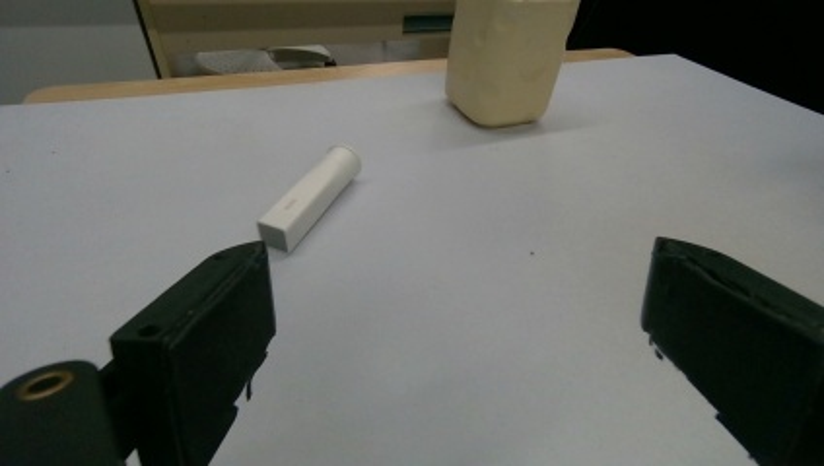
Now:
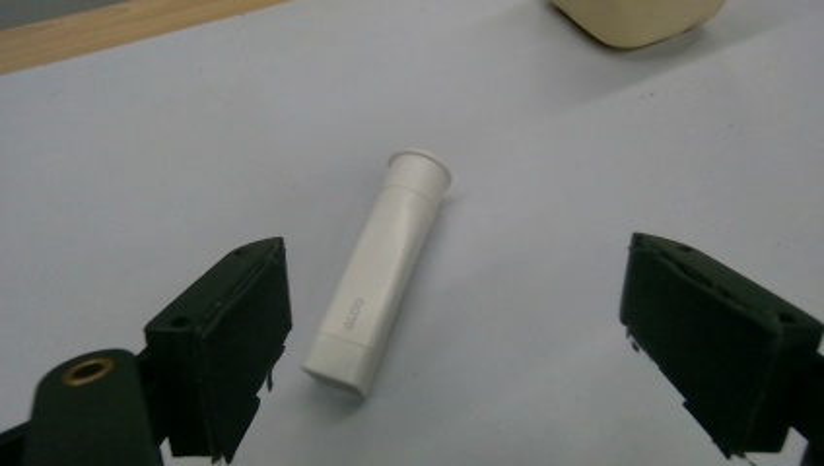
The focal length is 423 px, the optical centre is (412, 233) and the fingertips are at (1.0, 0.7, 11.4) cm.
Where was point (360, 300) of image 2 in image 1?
[294, 200]
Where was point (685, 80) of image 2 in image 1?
[519, 145]
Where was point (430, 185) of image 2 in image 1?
[348, 163]
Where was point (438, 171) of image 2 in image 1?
[354, 159]
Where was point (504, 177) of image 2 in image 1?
[396, 176]
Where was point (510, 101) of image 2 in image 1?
[410, 144]
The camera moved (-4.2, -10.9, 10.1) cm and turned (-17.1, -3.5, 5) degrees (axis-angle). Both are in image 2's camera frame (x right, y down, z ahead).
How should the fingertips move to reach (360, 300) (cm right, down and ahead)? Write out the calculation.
Same point in image 1: (294, 200)
Lens distortion: small
Corrected for the turn = (294, 200) rotated by (17.1, 3.5, -5) degrees = (306, 78)
Disparity in y = 78 - 300 = -222 px
Pixels from centre = 78 - 233 = -155 px
Depth = (focal length * move down - pixels from centre * move ahead) / disparity = (423 * (-10.9) - (-155) * 10.1) / (-222) = (-4610.7 - (-1565.5)) / (-222) = -3045.2 / (-222) = 13.7 cm
Right of the camera = (x - centre x) * depth / focal length = (360 - 412) * 13.7 / 423 = -1.7 cm
Down from the camera = (y - centre y) * depth / focal length = (300 - 233) * 13.7 / 423 = 2.2 cm
Offset = (right, down, depth) - fingertips = (-1.7, 2.2, 13.7) - (1.0, 0.7, 11.4) = (-2.7, 1.5, 2.3) cm
If I closed now, would that point be between the fingertips? no
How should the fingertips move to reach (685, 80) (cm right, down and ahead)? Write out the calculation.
Same point in image 1: (519, 145)
Lens distortion: small
Corrected for the turn = (519, 145) rotated by (17.1, 3.5, -5) degrees = (547, -15)
Disparity in x = 547 - 685 = -138 px
Pixels from centre = 547 - 412 = 135 px
Depth = (focal length * move right - pixels from centre * move ahead) / disparity = (423 * (-4.2) - 135 * 10.1) / (-138) = (-1776.6 - 1363.5) / (-138) = -3140.1 / (-138) = 22.8 cm
Right of the camera ~ 14.9 cm
Down from the camera ~ -8.3 cm
Offset = (right, down, depth) - fingertips = (14.9, -8.3, 22.8) - (1.0, 0.7, 11.4) = (13.9, -9.0, 11.4) cm
If I closed now, would that point be between the fingertips? no
